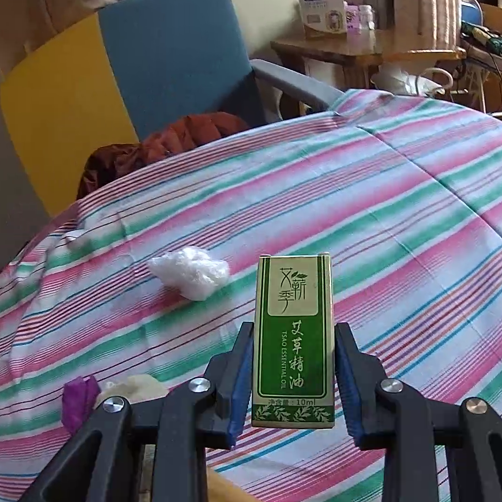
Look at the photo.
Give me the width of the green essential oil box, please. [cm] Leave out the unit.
3.1
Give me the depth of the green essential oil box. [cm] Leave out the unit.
11.0
